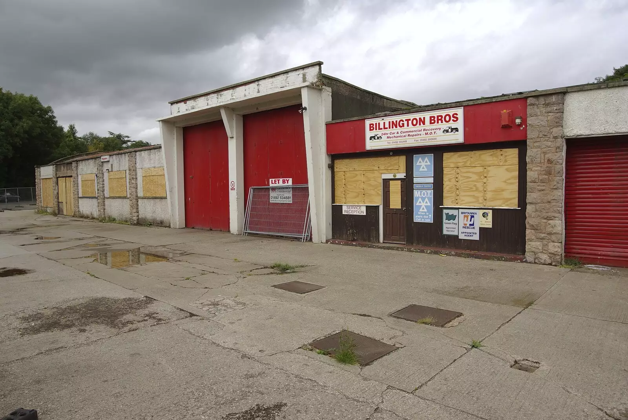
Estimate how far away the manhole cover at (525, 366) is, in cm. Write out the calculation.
Opposite edges: (513, 362), (539, 367)
Physical size ~ 26.5 cm
Size in the image = sqrt((539 - 513)**2 + (367 - 362)**2) = 26 px
Focal length ~ 420 px
Distance = focal length * physical size / size in the image = 420 * 26.5 / 26 = 428.1 cm
